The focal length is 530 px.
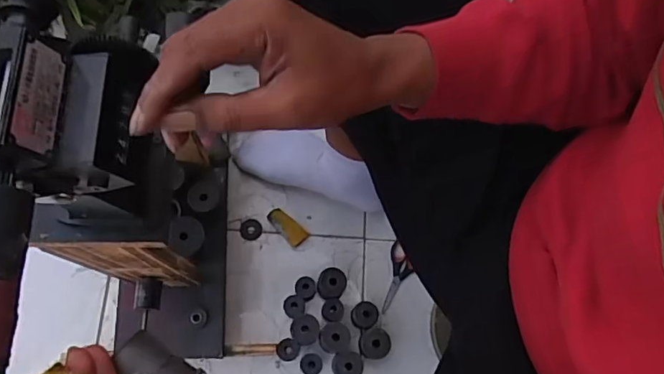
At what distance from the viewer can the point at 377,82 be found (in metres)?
0.334

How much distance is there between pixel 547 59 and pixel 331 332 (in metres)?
0.545

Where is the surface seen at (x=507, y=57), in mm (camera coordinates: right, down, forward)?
(126, -93, 378)

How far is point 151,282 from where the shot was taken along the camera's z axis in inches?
25.77

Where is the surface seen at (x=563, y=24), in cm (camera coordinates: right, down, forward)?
(16.9, -11.9, 38.4)

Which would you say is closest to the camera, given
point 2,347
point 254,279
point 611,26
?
point 2,347

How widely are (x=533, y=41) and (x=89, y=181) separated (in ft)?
1.048

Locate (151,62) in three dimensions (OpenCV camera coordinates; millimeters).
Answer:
(-125, -87, 365)

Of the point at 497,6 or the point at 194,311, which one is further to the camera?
the point at 194,311

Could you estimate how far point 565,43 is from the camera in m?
0.387

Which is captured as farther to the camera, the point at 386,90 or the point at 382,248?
the point at 382,248

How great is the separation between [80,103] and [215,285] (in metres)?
0.466

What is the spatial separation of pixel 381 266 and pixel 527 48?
532 mm

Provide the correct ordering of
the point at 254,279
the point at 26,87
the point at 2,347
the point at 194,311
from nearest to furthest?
the point at 2,347, the point at 26,87, the point at 194,311, the point at 254,279

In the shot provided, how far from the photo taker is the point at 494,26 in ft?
1.251

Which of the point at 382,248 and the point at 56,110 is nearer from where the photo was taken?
the point at 56,110

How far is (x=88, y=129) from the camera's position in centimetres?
33.0

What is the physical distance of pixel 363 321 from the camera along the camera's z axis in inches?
31.26

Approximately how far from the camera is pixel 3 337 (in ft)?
0.919

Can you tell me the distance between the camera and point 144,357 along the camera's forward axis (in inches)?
12.98

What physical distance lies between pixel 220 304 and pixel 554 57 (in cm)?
55.8

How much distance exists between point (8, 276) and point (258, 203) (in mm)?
583

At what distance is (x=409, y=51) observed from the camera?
0.348 meters
